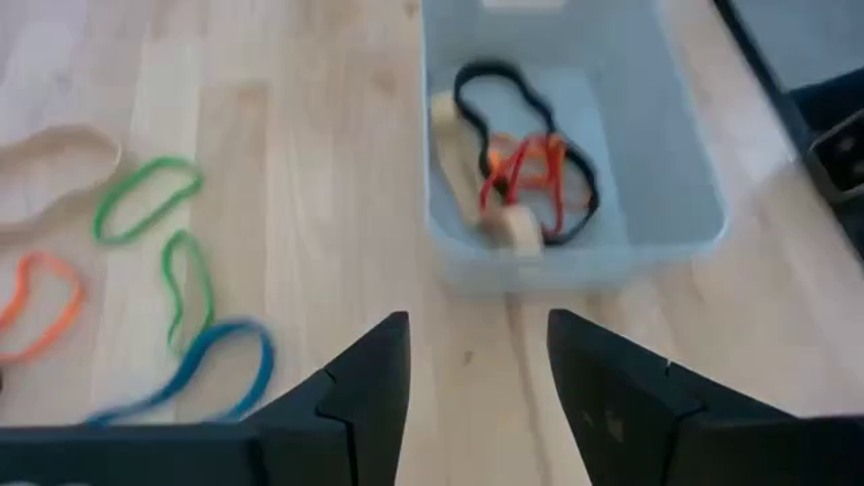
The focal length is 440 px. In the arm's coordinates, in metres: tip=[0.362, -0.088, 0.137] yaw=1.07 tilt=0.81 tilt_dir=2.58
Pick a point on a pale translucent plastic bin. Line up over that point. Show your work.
Pale translucent plastic bin: pixel (586, 46)
Going straight down, the gripper lands at: (440, 397)
Error right in the image: about 0.104 m
Error up in the image: about 0.233 m
Image right, in the arm's axes = (cos(yaw), sin(yaw)) = (cos(1.07), sin(1.07)) = (0.480, 0.877)
Image up, in the arm's axes = (-sin(yaw), cos(yaw)) = (-0.877, 0.480)
Move = error right * image right + error up * image up = 0.104 * (0.480, 0.877) + 0.233 * (-0.877, 0.480) = (-0.154, 0.203) m
New position = tip + move = (0.362, -0.088) + (-0.154, 0.203) = (0.208, 0.115) m
Distance to move = sqrt((-0.154)^2 + 0.203^2) = 0.255 m
Lined up before the move (within 0.02 m)? 0.255 >= 0.02, so no
